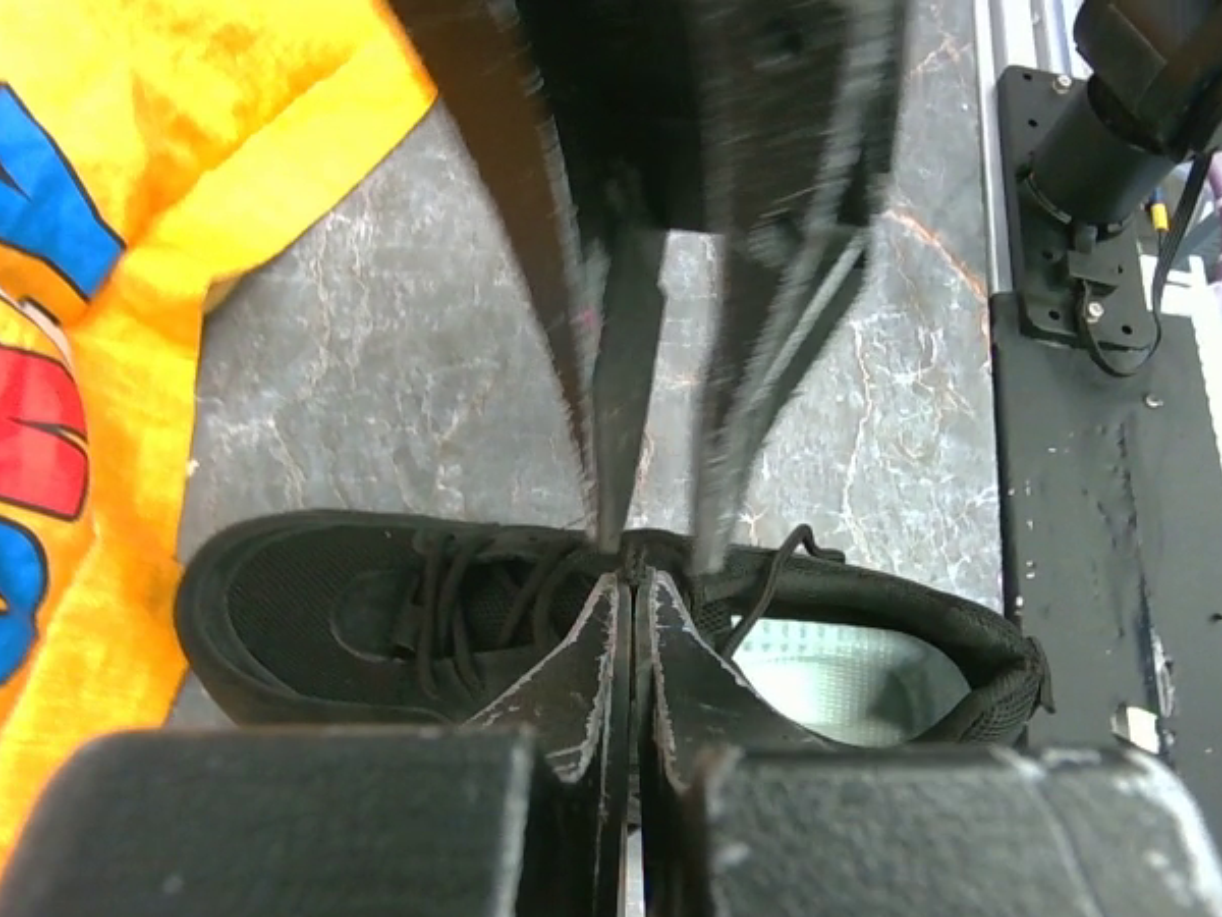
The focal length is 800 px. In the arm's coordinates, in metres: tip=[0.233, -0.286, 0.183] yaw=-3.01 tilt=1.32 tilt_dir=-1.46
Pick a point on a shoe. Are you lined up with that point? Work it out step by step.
Shoe: at (314, 616)
Spot straight below the gripper: (599, 732)
Error right in the image ≈ -0.090 m
Error up in the image ≈ 0.022 m
Image right, in the arm's axes = (cos(yaw), sin(yaw)) = (cos(-3.01), sin(-3.01)) = (-0.991, -0.131)
Image up, in the arm's axes = (-sin(yaw), cos(yaw)) = (0.131, -0.991)
Move = error right · image right + error up · image up = -0.090 · (-0.991, -0.131) + 0.022 · (0.131, -0.991) = (0.092, -0.010) m
New position = tip + move = (0.233, -0.286) + (0.092, -0.010) = (0.325, -0.296) m
Length of the move = √(0.092² + (-0.010)²) = 0.093 m
Lined up (within 0.02 m)? 0.093 ≥ 0.02, so no
